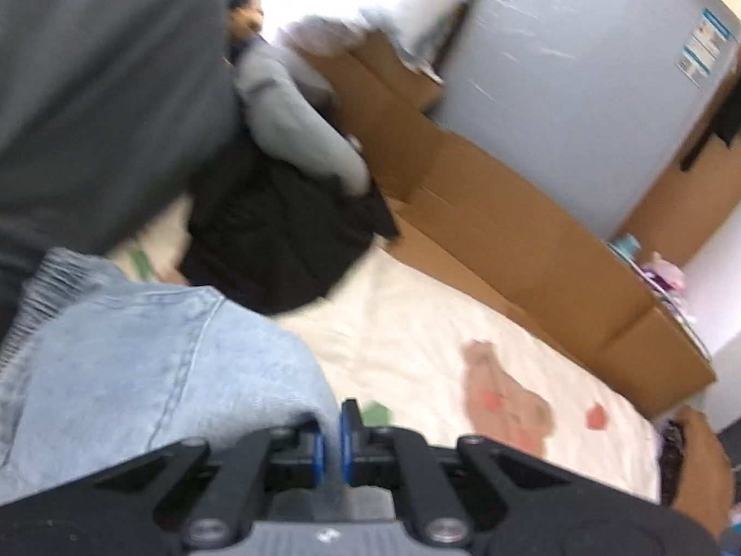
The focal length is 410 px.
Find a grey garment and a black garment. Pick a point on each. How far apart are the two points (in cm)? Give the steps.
Grey garment: at (287, 127), depth ≈ 54.2 cm
Black garment: at (275, 236), depth ≈ 55.2 cm
Gap in the image plane ≈ 16.2 cm
Depth gap = 55.2 − 54.2 = 1.0 cm
Total distance = √(gap in the image plane² + depth gap²) = √(16.2² + 1.0²) = 16.2 cm
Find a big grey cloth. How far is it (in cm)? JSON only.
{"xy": [63, 80], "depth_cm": 30.1}
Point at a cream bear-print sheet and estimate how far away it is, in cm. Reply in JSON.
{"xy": [387, 337], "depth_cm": 57.4}
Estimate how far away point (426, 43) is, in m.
0.594
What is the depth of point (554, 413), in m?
0.593
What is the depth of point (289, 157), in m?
0.569
